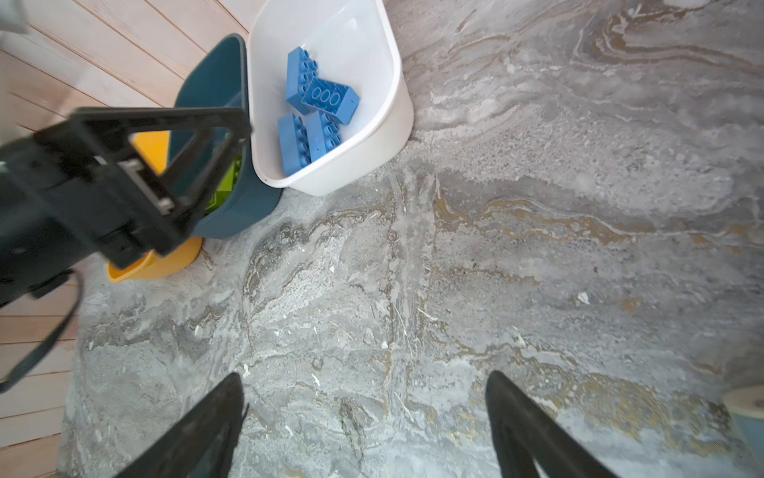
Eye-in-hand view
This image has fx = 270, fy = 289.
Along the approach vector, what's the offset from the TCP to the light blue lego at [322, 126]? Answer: About 23 centimeters
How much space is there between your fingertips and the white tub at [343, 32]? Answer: About 38 centimeters
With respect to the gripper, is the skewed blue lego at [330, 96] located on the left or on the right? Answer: Left
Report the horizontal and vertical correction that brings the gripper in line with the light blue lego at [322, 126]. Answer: 5 centimeters left, 6 centimeters up
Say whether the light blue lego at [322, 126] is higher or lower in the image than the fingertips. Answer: Higher
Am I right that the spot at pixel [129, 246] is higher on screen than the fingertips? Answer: Yes
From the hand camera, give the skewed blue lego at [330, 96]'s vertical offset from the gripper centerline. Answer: 8 centimeters up
